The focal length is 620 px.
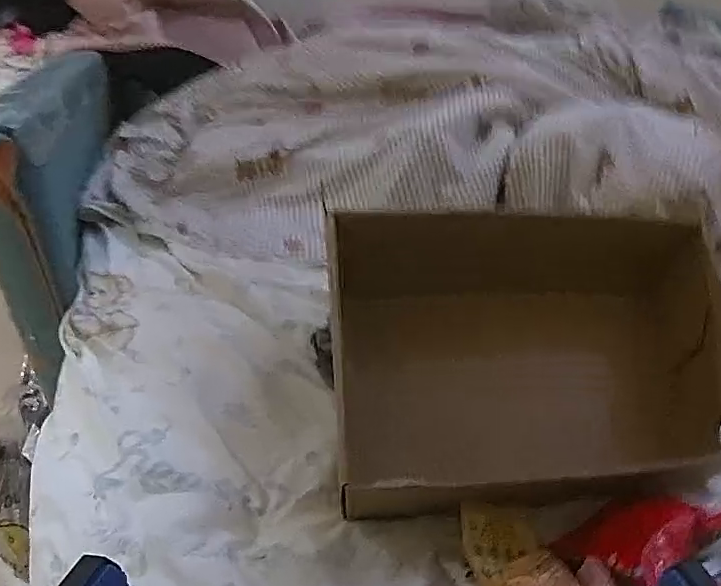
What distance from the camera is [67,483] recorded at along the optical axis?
407mm

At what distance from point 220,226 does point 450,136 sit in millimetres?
275

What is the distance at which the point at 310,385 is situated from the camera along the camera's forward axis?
0.474 metres

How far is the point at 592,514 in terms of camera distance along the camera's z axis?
0.354 m

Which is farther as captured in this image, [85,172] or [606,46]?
[606,46]

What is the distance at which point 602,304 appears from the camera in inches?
18.11

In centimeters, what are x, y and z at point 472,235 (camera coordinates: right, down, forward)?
(7.5, -4.0, 40.9)

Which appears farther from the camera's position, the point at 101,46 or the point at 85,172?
the point at 101,46

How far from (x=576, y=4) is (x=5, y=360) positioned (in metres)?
1.465

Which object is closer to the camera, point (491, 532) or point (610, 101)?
point (491, 532)

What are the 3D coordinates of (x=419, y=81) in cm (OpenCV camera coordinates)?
(7.3, -27.7, 76.8)

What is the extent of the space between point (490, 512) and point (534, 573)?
0.157ft

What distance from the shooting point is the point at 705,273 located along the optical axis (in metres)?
0.436

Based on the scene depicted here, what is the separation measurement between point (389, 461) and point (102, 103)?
711 millimetres

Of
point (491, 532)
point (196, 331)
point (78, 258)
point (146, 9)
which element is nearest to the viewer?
point (491, 532)

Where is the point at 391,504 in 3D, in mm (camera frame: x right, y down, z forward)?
(17, 117, 329)

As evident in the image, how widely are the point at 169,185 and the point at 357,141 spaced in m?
0.247

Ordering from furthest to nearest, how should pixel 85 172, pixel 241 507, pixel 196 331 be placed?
pixel 85 172 → pixel 196 331 → pixel 241 507

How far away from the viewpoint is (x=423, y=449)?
395mm

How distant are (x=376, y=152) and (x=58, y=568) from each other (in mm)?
549

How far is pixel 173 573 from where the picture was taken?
1.076ft

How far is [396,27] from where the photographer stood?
2.668 ft

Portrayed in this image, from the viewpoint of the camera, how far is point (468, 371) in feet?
1.404
